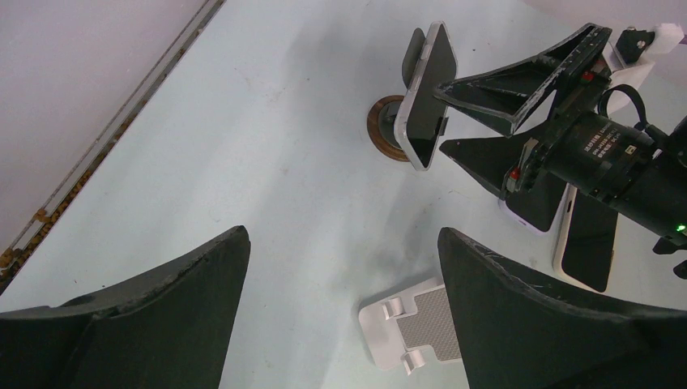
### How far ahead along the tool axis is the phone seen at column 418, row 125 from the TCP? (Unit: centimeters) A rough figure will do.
approx. 18 centimeters

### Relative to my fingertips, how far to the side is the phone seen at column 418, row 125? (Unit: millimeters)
right by 73 millimeters

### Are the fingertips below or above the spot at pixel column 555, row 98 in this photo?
below

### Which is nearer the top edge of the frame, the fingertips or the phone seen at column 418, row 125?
the phone seen at column 418, row 125

